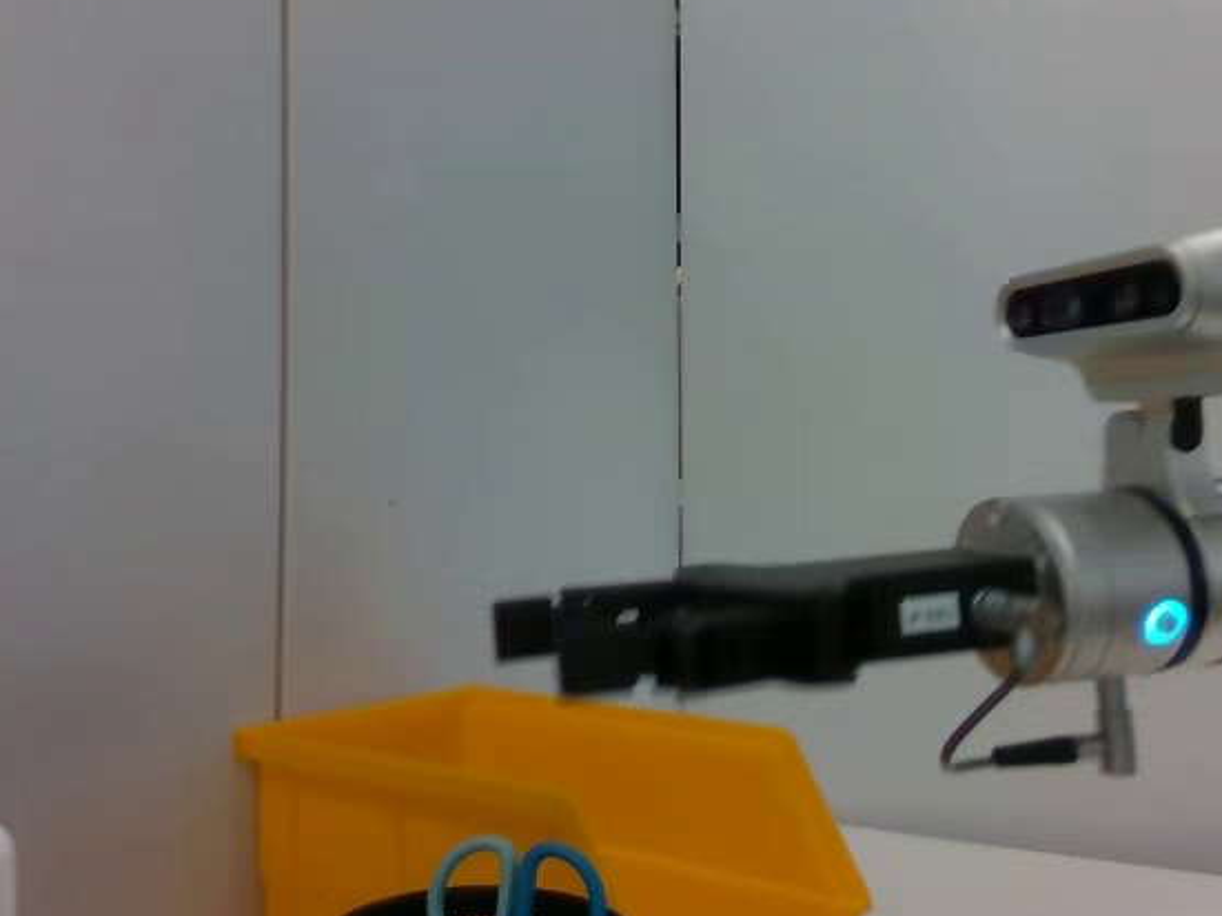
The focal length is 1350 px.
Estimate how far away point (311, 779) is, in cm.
52.9
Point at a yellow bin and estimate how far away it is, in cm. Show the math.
Pixel: (704, 821)
Endpoints: (260, 805), (823, 805)
Size in pixels = 823 - 260 = 563 px
Real size ≈ 22.5 cm
Depth = focal length * real size / size in pixels = 1350 * 22.5 / 563 = 54.0 cm
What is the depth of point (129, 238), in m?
0.52
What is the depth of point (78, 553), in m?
0.49
